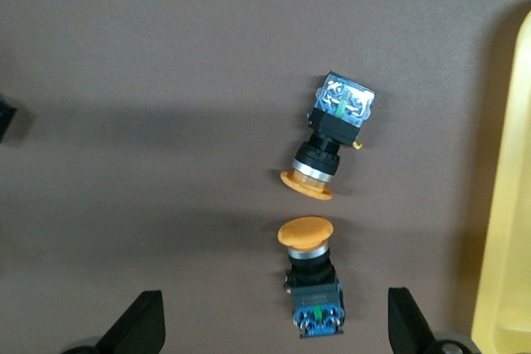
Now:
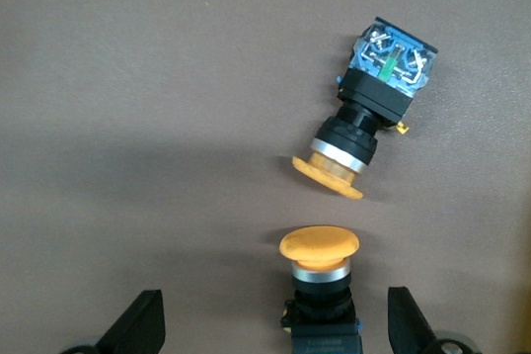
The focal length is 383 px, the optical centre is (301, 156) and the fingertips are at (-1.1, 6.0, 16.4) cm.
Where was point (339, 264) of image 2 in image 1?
[319, 245]
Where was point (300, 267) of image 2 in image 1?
[293, 249]
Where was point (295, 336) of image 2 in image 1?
[294, 295]
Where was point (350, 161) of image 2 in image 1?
[321, 175]
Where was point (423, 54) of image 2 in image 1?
[366, 95]
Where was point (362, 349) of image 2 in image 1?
[342, 300]
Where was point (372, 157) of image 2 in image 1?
[337, 168]
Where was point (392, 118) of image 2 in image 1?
[347, 142]
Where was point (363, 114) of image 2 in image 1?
[327, 140]
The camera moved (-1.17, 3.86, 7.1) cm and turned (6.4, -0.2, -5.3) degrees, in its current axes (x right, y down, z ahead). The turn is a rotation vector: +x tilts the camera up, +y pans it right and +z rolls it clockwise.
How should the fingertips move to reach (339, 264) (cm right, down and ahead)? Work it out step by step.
Match in image 1: (319, 245)
Lens distortion: small
With the camera's turn undone = (319, 245) rotated by (-6.4, 0.2, 5.3) degrees = (310, 293)
Parallax in x = 310 - 339 = -29 px
Pixels from centre = 310 - 301 = 9 px
Depth = (focal length * move right - pixels from centre * move ahead) / parallax = (383 * (-1.17) - 9 * 7.1) / (-29) = (-448.11 - 63.9) / (-29) = -512.01 / (-29) = 17.7 cm
Right of the camera = (x - centre x) * depth / focal length = (339 - 301) * 17.7 / 383 = 1.8 cm
Down from the camera = (y - centre y) * depth / focal length = (264 - 156) * 17.7 / 383 = 5.0 cm
Offset = (right, down, depth) - fingertips = (1.8, 5.0, 17.7) - (-1.1, 6.0, 16.4) = (2.9, -1.0, 1.3) cm
Is that point where the fingertips would close? maybe
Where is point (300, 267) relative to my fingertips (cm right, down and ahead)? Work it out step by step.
Match in image 1: (293, 249)
Lens distortion: small
With the camera's turn undone = (293, 249) rotated by (-6.4, 0.2, 5.3) degrees = (283, 295)
Parallax in y = 295 - 267 = 28 px
Pixels from centre = 295 - 156 = 139 px
Depth = (focal length * move down - pixels from centre * move ahead) / parallax = (383 * 3.86 - 139 * 7.1) / 28 = (1478.38 - 986.9) / 28 = 491.48 / 28 = 17.6 cm
Right of the camera = (x - centre x) * depth / focal length = (300 - 301) * 17.6 / 383 = 0.0 cm
Down from the camera = (y - centre y) * depth / focal length = (267 - 156) * 17.6 / 383 = 5.1 cm
Offset = (right, down, depth) - fingertips = (0.0, 5.1, 17.6) - (-1.1, 6.0, 16.4) = (1.1, -0.9, 1.2) cm
Is that point where the fingertips would close? maybe
